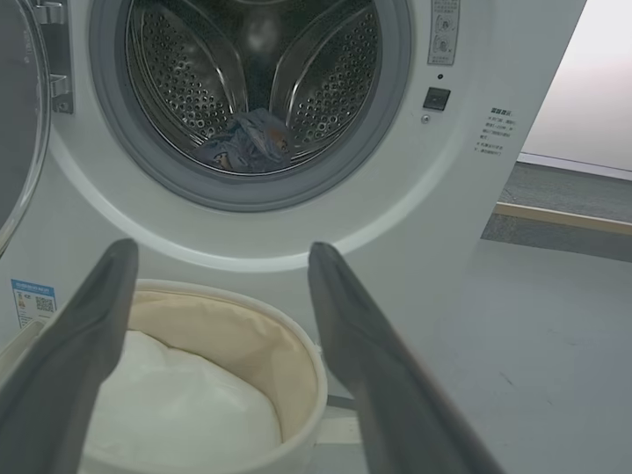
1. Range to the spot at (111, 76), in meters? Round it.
Looks like 0.43 meters.
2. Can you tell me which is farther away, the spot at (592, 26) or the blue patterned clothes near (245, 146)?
Farther: the spot at (592, 26)
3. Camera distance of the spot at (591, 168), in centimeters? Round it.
About 154 centimeters from the camera.
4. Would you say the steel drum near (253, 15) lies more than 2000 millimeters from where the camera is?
no
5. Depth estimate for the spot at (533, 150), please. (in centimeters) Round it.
The camera is 151 centimeters from the spot at (533, 150).
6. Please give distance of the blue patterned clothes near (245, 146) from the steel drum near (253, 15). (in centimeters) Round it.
It's about 26 centimeters.
